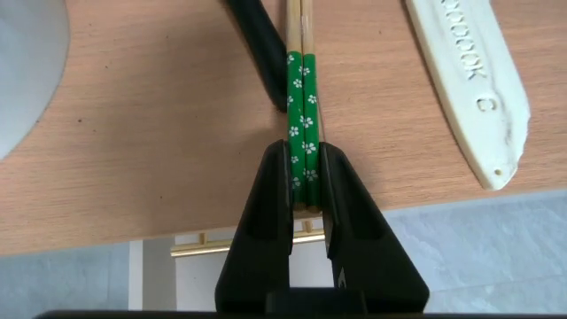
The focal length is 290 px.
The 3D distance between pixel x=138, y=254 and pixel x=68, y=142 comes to 32.0cm.
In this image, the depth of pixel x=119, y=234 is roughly 13.1cm.
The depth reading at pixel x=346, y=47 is 16.7cm.
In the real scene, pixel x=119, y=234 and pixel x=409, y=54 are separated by 18.1cm, point to point.
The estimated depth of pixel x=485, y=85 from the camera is 16.3cm.
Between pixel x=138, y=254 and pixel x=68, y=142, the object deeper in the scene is pixel x=138, y=254.
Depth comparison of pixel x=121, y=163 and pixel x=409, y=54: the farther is pixel x=409, y=54.
